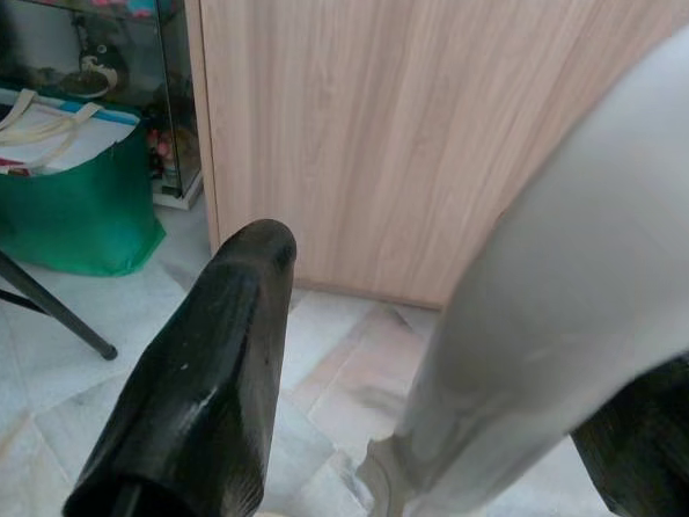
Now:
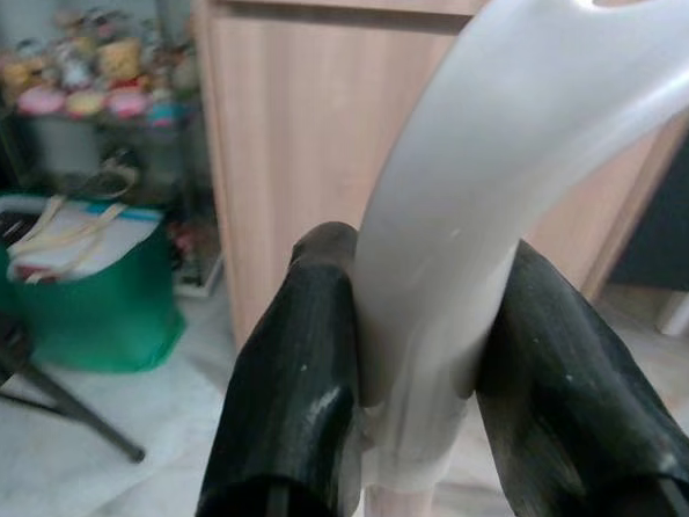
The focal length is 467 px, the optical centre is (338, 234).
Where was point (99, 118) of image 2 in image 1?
[74, 4]
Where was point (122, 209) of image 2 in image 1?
[98, 109]
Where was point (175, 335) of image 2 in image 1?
[152, 244]
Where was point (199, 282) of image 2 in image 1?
[180, 193]
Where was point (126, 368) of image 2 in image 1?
[101, 270]
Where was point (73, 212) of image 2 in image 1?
[46, 108]
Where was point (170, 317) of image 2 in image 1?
[148, 225]
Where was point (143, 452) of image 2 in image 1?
[115, 351]
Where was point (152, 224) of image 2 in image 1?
[129, 127]
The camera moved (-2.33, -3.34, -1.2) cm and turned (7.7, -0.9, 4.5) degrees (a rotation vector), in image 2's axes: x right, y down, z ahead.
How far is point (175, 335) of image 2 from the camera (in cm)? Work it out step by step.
Same point in image 1: (152, 244)
Lens distortion: small
Without the rotation = (152, 244) rotated by (-7.7, 0.9, -4.5) degrees = (162, 322)
Shift in x = 162 - 175 = -13 px
Pixels from centre = 162 - 338 = -176 px
Depth = (focal length × move right - pixels from centre × move ahead) / shift = (467 × (-2.33) - (-176) × (-1.2)) / (-13) = (-1088.11 - 211.2) / (-13) = -1299.31 / (-13) = 99.9 cm
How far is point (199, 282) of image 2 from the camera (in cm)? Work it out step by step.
Same point in image 1: (180, 193)
Lens distortion: small
Without the rotation = (180, 193) rotated by (-7.7, 0.9, -4.5) degrees = (188, 268)
Shift in y = 268 - 282 = -14 px
Pixels from centre = 268 - 234 = 34 px
Depth = (focal length × move down - pixels from centre × move ahead) / shift = (467 × (-3.34) - 34 × (-1.2)) / (-14) = (-1559.78 - (-40.8)) / (-14) = -1518.98 / (-14) = 108.5 cm
